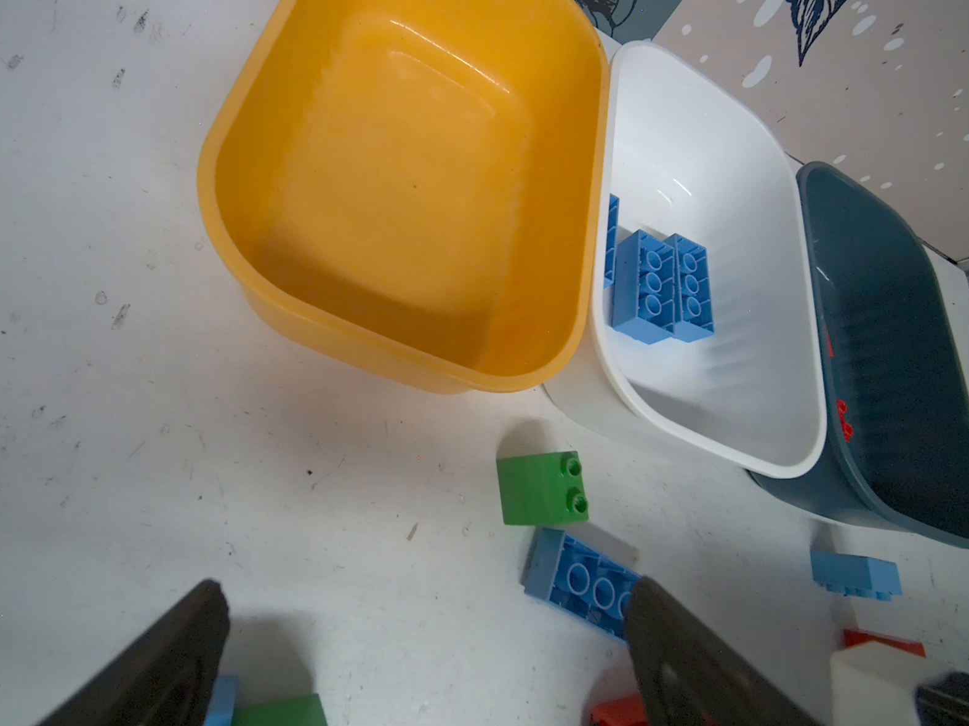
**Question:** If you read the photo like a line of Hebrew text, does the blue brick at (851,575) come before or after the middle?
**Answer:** before

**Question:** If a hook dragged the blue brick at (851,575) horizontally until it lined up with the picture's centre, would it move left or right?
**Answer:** left

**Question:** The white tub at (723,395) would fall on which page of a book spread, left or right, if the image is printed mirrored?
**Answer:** left

